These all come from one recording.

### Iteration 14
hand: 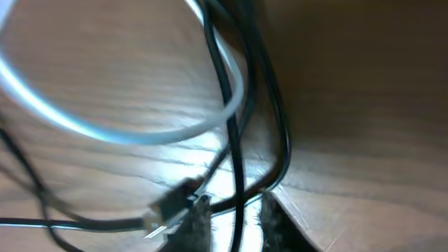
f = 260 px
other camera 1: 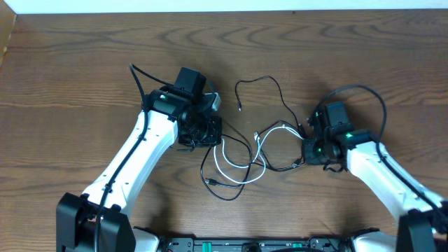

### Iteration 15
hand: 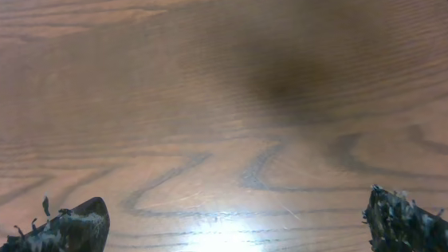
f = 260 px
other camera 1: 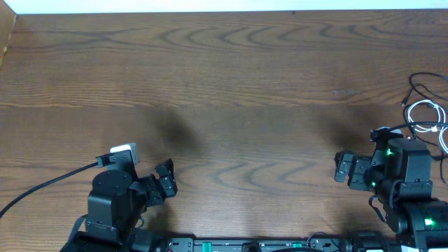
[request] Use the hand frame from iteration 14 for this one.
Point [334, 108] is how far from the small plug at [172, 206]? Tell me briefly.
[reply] My estimate is 3.3 inches.
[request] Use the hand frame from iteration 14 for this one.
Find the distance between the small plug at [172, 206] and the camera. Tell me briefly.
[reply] The camera is 4.8 inches from the small plug at [172, 206].
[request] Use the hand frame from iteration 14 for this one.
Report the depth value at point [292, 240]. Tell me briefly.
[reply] 2.5 inches.
